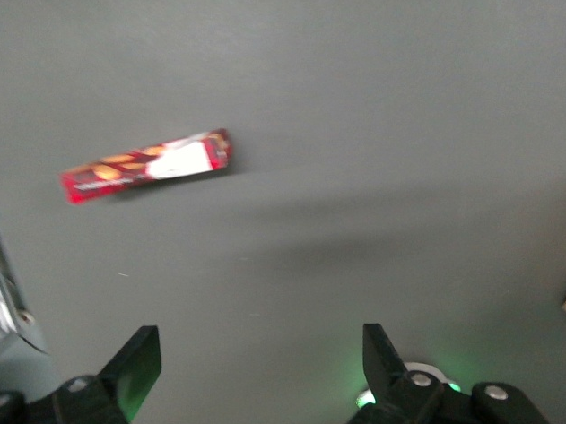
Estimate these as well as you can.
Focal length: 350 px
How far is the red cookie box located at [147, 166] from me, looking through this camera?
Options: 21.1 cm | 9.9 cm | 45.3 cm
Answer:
45.3 cm
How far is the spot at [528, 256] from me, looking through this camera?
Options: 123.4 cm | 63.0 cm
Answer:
63.0 cm
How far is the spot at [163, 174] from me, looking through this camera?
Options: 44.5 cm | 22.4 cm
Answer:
44.5 cm
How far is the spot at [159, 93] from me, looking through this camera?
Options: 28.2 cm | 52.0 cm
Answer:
52.0 cm
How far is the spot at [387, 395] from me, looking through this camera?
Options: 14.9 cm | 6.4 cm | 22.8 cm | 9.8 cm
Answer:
9.8 cm
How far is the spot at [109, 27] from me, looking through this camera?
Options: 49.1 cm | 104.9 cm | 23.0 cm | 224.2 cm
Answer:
49.1 cm
